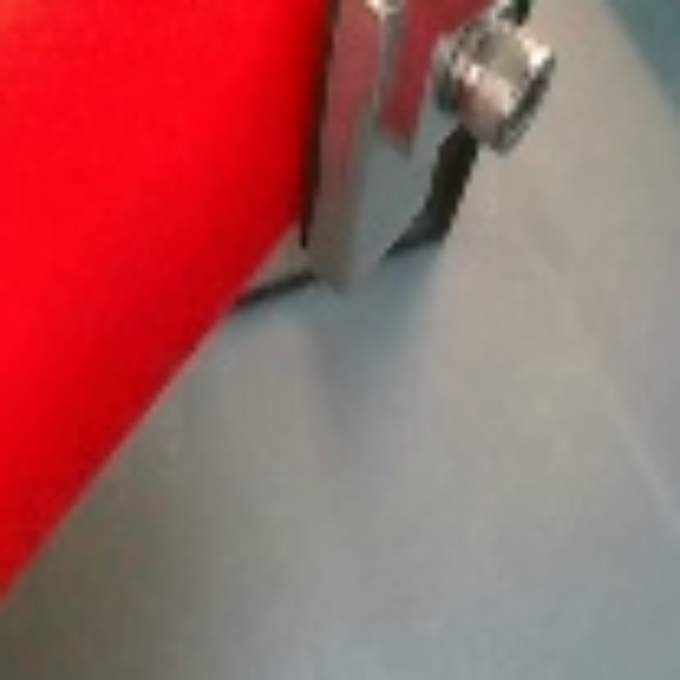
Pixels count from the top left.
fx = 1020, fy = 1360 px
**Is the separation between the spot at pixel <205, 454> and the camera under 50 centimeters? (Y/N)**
Y

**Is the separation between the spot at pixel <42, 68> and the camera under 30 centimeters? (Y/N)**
Y

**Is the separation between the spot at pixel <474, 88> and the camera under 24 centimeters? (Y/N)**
Y

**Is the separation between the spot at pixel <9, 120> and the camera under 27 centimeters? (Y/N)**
Y

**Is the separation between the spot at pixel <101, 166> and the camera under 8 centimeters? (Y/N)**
N

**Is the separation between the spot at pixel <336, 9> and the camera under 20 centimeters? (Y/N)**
Y

